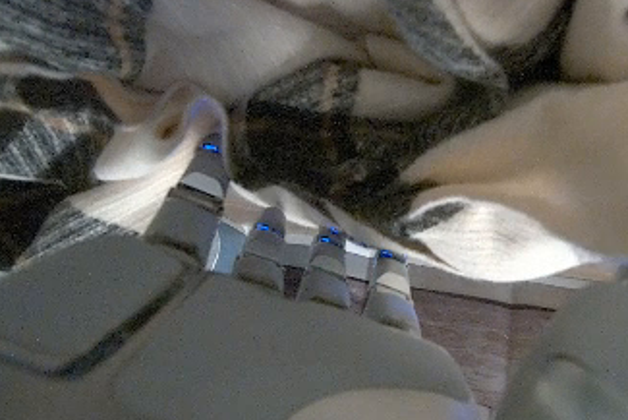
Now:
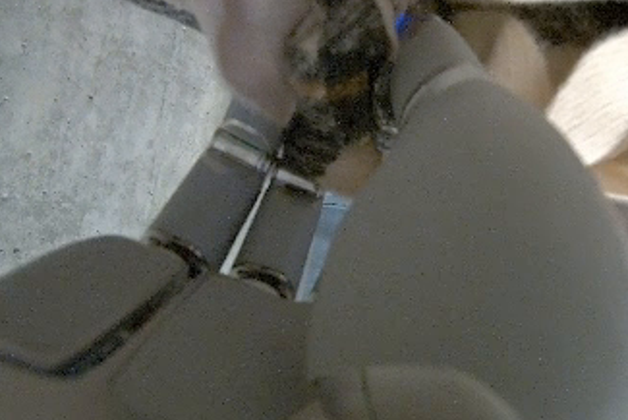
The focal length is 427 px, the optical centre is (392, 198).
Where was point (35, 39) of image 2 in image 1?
out of view
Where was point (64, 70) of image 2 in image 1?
out of view
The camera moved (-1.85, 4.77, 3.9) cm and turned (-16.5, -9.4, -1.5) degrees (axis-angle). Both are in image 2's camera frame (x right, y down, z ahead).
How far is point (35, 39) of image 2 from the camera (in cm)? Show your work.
In image 1: out of view, so can't triangulate
Depth by eye: about 40.0 cm
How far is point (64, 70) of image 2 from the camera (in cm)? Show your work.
In image 1: out of view, so can't triangulate
Depth by eye: about 43.6 cm
